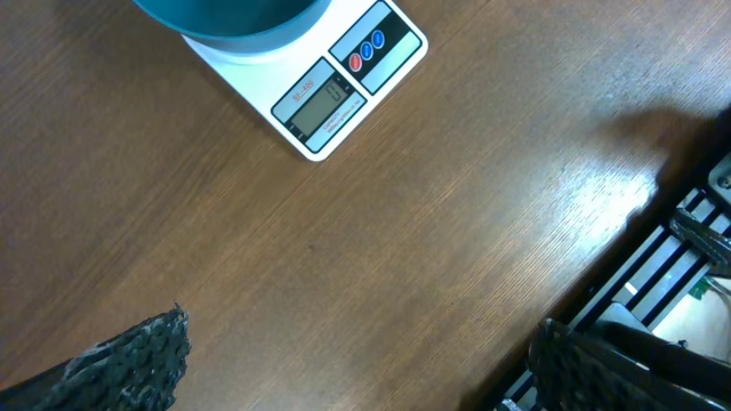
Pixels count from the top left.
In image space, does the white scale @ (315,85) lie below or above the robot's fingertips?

above

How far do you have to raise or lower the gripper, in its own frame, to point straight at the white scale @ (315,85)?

2.4 centimeters up

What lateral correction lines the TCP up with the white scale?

4.4 centimeters left

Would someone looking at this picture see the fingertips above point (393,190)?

no

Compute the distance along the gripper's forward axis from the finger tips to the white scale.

26.8 centimeters

